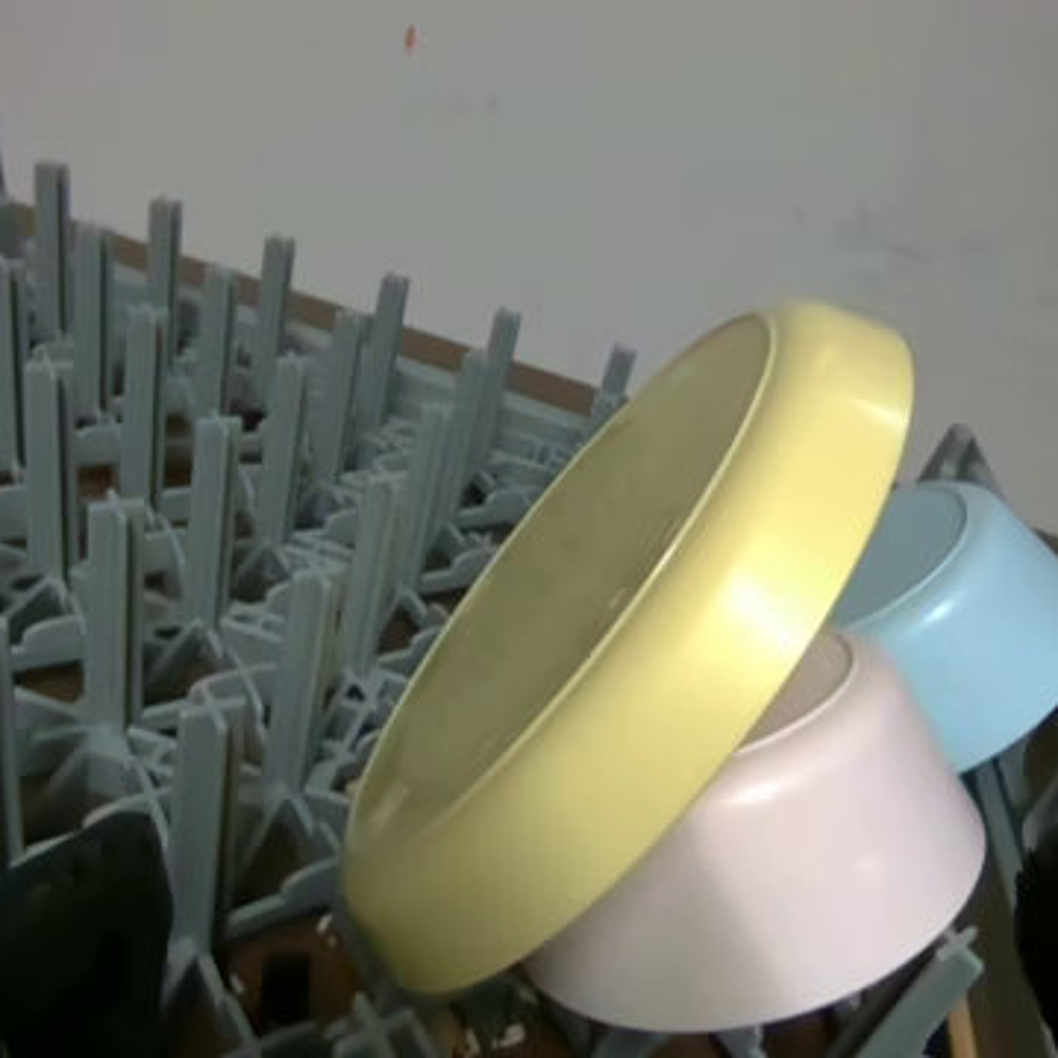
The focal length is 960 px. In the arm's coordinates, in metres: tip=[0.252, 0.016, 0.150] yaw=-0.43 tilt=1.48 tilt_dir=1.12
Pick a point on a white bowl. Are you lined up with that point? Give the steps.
White bowl: at (803, 883)
Where the gripper would land, going straight down: below the picture
Offset right in the picture ≈ 0.062 m
Offset up in the picture ≈ 0.060 m
Picture right, in the arm's axes = (cos(yaw), sin(yaw)) = (cos(-0.43), sin(-0.43)) = (0.909, -0.417)
Picture up, in the arm's axes = (-sin(yaw), cos(yaw)) = (0.417, 0.909)
Move = offset right * picture right + offset up * picture up = 0.062 * (0.909, -0.417) + 0.060 * (0.417, 0.909) = (0.081, 0.029) m
New position = tip + move = (0.252, 0.016) + (0.081, 0.029) = (0.333, 0.045) m
Length of the move = sqrt(0.081^2 + 0.029^2) = 0.086 m
Lined up (within 0.02 m)? 0.086 >= 0.02, so no
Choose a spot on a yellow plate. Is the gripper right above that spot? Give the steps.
Yellow plate: at (633, 627)
Where the gripper would land, going straight down: below the picture
Offset right in the picture ≈ 0.009 m
Offset up in the picture ≈ 0.056 m
Picture right, in the arm's axes = (cos(yaw), sin(yaw)) = (cos(-0.43), sin(-0.43)) = (0.909, -0.417)
Picture up, in the arm's axes = (-sin(yaw), cos(yaw)) = (0.417, 0.909)
Move = offset right * picture right + offset up * picture up = 0.009 * (0.909, -0.417) + 0.056 * (0.417, 0.909) = (0.032, 0.047) m
New position = tip + move = (0.252, 0.016) + (0.032, 0.047) = (0.284, 0.063) m
Length of the move = sqrt(0.032^2 + 0.047^2) = 0.057 m
Lined up (within 0.02 m)? 0.057 >= 0.02, so no
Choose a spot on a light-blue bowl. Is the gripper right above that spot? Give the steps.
Light-blue bowl: at (974, 603)
Where the gripper would land, going straight down: below the picture
Offset right in the picture ≈ 0.125 m
Offset up in the picture ≈ 0.157 m
Picture right, in the arm's axes = (cos(yaw), sin(yaw)) = (cos(-0.43), sin(-0.43)) = (0.909, -0.417)
Picture up, in the arm's axes = (-sin(yaw), cos(yaw)) = (0.417, 0.909)
Move = offset right * picture right + offset up * picture up = 0.125 * (0.909, -0.417) + 0.157 * (0.417, 0.909) = (0.179, 0.091) m
New position = tip + move = (0.252, 0.016) + (0.179, 0.091) = (0.431, 0.107) m
Length of the move = sqrt(0.179^2 + 0.091^2) = 0.201 m
Lined up (within 0.02 m)? 0.201 >= 0.02, so no
